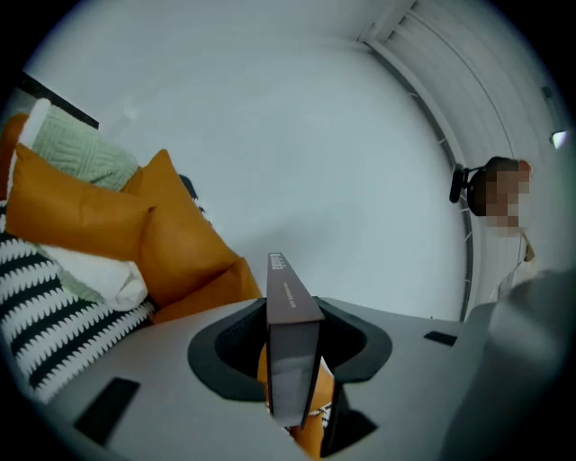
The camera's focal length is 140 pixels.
I want to know how far the spot at pixel 266,247 is from the spot at pixel 289,113. [inches]
=> 32.6
From where this photo was taken, how far away is the spot at pixel 266,247? [inches]
=> 29.1
How far back from the lens is the spot at pixel 315,188? [inches]
=> 29.0
Quick one: depth of the spot at pixel 322,281? [inches]
=> 30.0
